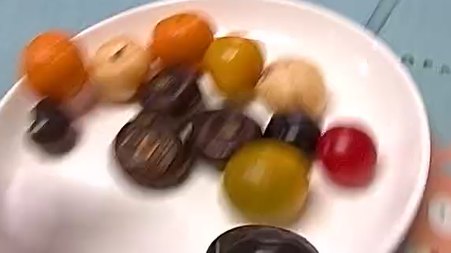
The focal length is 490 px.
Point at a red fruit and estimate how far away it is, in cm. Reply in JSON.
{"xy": [345, 149], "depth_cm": 23.6}
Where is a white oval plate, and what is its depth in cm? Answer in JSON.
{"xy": [81, 248], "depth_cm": 23.7}
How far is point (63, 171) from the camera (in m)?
0.273
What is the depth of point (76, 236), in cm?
24.2
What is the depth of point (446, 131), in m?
0.279
